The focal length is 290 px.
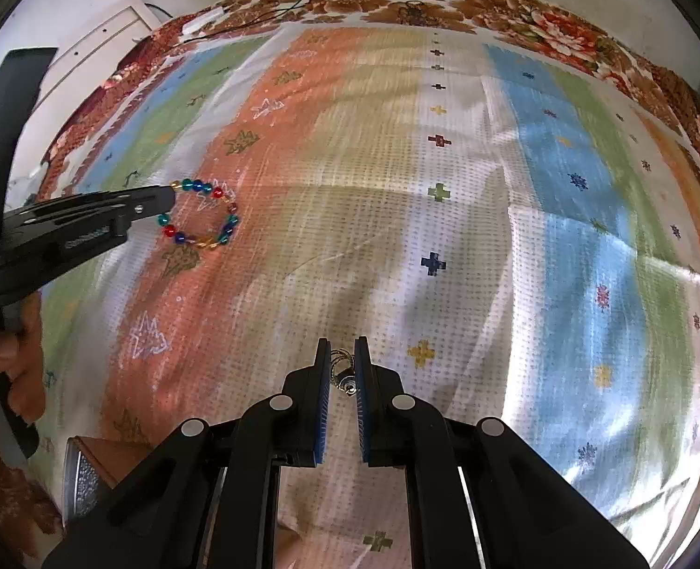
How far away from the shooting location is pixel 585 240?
0.541 feet

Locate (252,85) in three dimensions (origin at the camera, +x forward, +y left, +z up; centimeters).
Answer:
(30.1, 13.1, 26.7)

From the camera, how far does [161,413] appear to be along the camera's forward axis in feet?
0.506

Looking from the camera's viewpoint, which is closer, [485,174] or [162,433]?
[162,433]

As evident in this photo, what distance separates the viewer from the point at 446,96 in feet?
0.814

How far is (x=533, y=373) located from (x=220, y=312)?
0.683 feet

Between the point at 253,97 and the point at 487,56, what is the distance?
352 mm

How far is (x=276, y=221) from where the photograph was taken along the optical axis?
20.6 cm

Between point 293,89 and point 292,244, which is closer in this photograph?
point 292,244

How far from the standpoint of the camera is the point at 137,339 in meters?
0.176

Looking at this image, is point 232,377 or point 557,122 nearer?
point 232,377

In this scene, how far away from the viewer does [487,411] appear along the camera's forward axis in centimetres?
13.8

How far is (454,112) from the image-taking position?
236 mm

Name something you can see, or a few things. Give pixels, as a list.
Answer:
- brown box (97,464)

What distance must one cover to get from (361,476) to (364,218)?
0.165 m

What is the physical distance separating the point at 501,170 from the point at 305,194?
0.529 feet

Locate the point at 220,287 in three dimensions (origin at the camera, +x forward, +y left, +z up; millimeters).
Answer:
(190, 92, -2)

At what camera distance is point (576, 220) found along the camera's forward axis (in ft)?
0.563
